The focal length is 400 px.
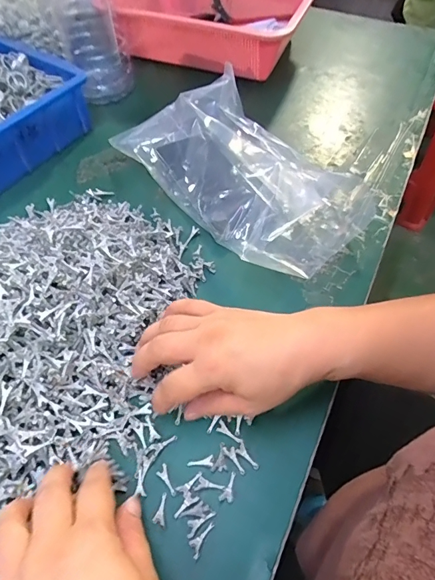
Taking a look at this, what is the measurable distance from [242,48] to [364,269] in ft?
1.150

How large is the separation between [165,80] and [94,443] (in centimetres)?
53.9

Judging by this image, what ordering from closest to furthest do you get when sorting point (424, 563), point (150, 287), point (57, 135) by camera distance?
point (424, 563) < point (150, 287) < point (57, 135)

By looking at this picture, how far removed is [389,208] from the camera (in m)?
0.441

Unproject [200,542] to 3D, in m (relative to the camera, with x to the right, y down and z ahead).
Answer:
(-0.011, 0.168, 0.263)

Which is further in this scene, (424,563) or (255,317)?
(255,317)

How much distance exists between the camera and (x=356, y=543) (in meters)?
0.248

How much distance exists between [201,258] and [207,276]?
2.1 cm

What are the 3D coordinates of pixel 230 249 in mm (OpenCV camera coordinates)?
(13, -41, 395)

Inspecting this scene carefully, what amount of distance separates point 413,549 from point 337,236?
0.967 ft

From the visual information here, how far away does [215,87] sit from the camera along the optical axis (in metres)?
0.480

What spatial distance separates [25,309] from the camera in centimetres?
30.3

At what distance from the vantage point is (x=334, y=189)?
0.446 metres

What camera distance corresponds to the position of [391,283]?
3.693 ft

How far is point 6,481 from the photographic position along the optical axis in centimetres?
27.4

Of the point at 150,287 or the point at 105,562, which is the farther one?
the point at 150,287

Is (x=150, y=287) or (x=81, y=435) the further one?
(x=150, y=287)

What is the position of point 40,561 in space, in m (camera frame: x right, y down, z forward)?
(-0.090, 0.139, 0.202)

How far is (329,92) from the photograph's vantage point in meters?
0.565

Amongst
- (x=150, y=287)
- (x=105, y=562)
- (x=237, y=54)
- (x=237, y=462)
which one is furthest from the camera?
(x=237, y=54)

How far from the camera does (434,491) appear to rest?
196 mm

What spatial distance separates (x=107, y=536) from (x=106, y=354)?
5.51 inches

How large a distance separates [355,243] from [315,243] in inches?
1.66
